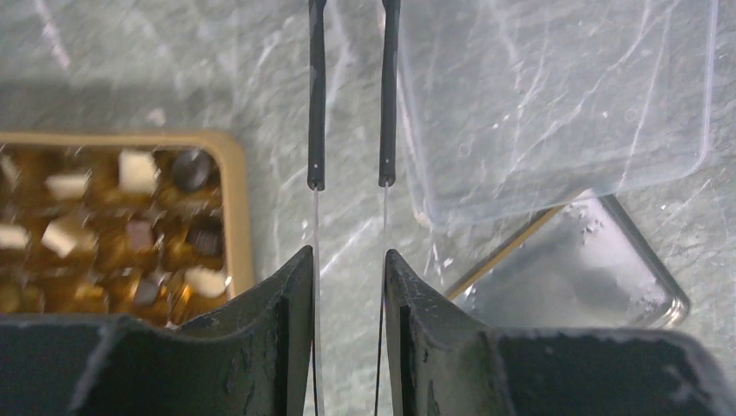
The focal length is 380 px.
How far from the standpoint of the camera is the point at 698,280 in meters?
0.361

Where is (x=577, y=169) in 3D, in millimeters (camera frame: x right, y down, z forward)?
(179, -35, 317)

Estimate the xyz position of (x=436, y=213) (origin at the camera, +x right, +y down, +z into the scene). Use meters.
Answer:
(0.058, 0.003, 0.316)

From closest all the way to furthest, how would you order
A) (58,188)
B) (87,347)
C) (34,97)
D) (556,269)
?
1. (87,347)
2. (58,188)
3. (34,97)
4. (556,269)

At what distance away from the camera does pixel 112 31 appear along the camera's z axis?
0.841ft

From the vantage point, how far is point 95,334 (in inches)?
1.34

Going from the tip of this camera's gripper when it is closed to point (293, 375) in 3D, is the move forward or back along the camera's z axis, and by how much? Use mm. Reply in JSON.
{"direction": "back", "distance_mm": 54}

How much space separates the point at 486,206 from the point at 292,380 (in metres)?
0.258

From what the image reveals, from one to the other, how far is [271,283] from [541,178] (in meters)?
0.280

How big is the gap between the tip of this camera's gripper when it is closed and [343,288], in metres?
0.186

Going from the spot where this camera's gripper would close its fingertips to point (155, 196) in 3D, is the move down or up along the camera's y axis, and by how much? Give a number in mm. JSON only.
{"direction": "up", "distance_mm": 27}

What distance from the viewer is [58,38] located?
25.5 centimetres

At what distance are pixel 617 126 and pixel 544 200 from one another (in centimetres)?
8.4

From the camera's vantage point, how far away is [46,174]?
238mm

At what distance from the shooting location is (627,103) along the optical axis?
0.305m

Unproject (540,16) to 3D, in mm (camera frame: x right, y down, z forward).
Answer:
(131, -146, 280)

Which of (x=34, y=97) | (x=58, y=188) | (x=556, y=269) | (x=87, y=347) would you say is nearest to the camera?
(x=87, y=347)

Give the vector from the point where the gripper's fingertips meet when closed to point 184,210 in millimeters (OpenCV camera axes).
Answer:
(-119, -18, 106)

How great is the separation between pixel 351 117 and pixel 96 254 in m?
0.202

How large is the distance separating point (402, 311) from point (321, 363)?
293 mm

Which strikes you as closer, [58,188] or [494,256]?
[58,188]

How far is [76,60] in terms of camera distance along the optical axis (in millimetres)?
259

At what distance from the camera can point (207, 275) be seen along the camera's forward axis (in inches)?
11.11

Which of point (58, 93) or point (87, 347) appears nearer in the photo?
point (87, 347)

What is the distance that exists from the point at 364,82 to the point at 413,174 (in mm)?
82

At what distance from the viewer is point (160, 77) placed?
268mm
